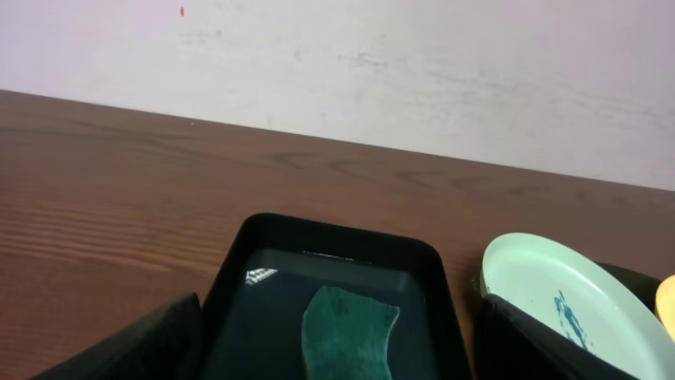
Give me the in-plane correction for aiming the gripper at the dark green sponge. Use a full sentence. -> In the wrist camera view, aligning the jaws with the dark green sponge takes a move of 7 millimetres right and 129 millimetres down.
How far ahead along the tool axis is the dark green sponge from the TCP? Use a full sentence. -> For the fingertips to be even with the dark green sponge, the arm must advance 117 millimetres.
